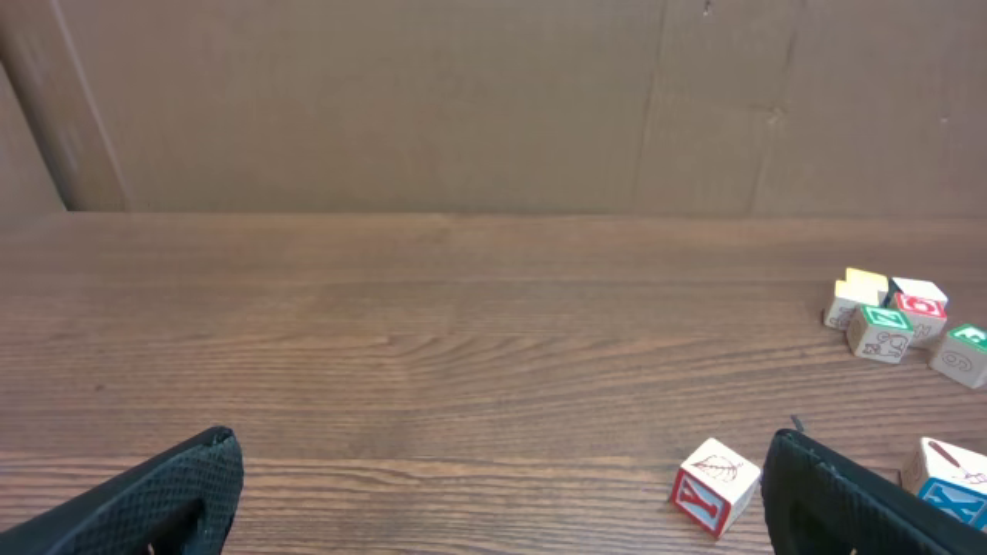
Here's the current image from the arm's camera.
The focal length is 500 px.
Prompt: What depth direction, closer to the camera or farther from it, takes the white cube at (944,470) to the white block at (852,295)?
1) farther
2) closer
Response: 1

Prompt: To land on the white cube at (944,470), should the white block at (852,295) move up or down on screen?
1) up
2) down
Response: 2

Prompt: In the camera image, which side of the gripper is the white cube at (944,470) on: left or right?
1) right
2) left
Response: 1

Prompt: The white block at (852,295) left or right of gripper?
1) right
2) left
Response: 1

